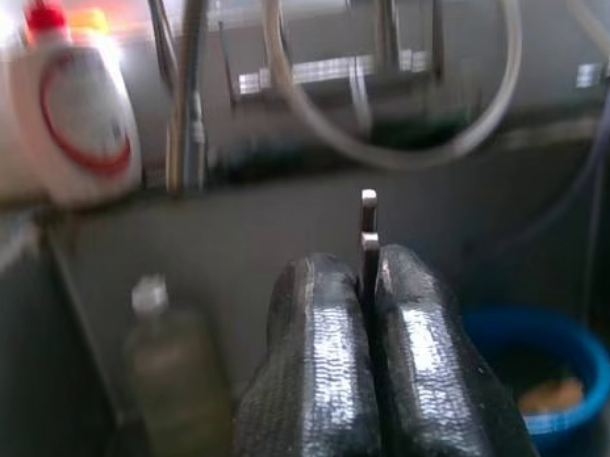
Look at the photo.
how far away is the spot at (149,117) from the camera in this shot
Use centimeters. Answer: 50.3 cm
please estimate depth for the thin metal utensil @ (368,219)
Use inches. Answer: 3.8 in
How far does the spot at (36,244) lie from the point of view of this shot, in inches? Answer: 17.1 in
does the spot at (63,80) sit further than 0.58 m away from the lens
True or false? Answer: false
